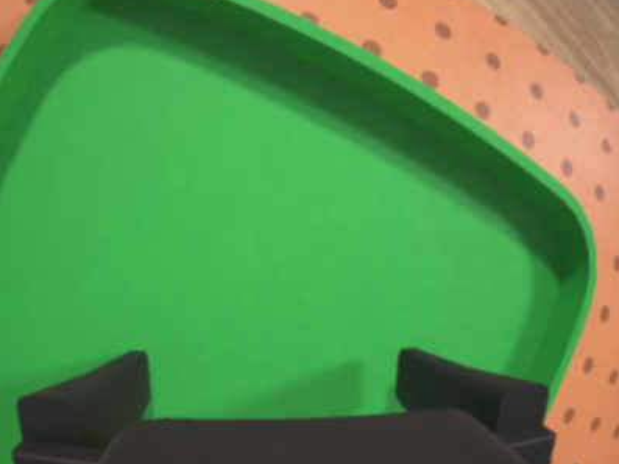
Before approaching the spot at pixel (312, 285), how far must I move horizontally and vertically to be lined up in mm?
=> right 12, up 28
From the TCP, which is closer: the spot at pixel (315, 83) or the spot at pixel (407, 296)?
=> spot at pixel (407, 296)
What's the lateral misalignment of the tray located at (215, 231) relative to the jaws in mm?
=> left 18
How far must the jaws travel forward to reach the level of the tray located at (215, 231) in mm? Digits only.
=> 8
Along the line the hand is pointing, how far ahead of the fingertips does the spot at pixel (312, 285) lie in mm? Digits only.
=> 9
I'm the arm. In my wrist camera, how far is the tray located at (215, 231) above or below where I'm pointing in mm?
=> up 45
